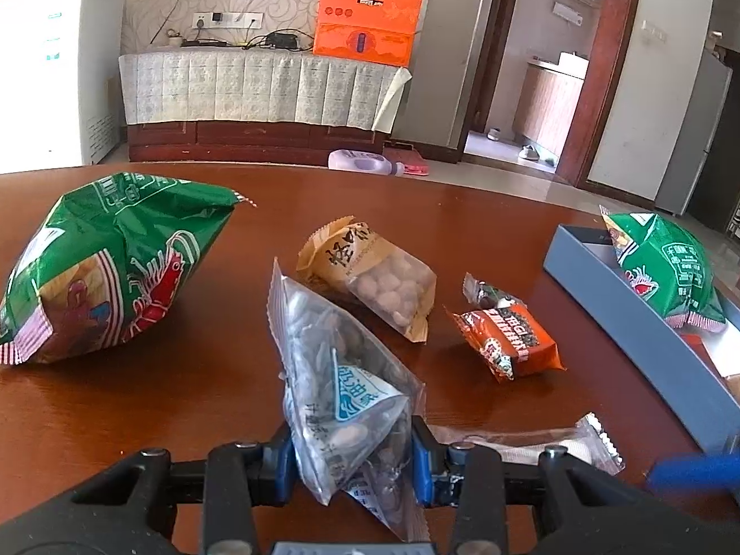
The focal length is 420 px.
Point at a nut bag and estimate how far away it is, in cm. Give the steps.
Location: (345, 257)
Edge pixels: (308, 239), (432, 306)
Span in the image = sqrt((432 - 308)^2 + (306 - 239)^2) = 141 px
Real span: about 7.6 cm
Distance from the camera = focal length * real span / span in the image = 420 * 7.6 / 141 = 22.6 cm
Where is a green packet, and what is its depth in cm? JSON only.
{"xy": [109, 257], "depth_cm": 13.5}
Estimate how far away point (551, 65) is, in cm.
263.5
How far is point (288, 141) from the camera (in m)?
1.680
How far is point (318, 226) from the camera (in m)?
0.320
